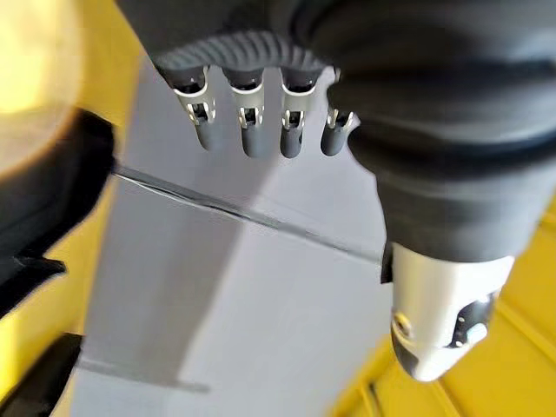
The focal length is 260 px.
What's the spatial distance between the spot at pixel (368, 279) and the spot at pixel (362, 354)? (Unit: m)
0.360 meters
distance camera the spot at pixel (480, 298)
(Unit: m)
0.092 meters
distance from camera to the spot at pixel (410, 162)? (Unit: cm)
6.5 centimeters
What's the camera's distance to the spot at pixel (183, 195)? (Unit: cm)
66.4 centimeters
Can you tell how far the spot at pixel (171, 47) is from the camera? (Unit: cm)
8.4 centimeters
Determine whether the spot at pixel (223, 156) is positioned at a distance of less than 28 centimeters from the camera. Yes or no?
no
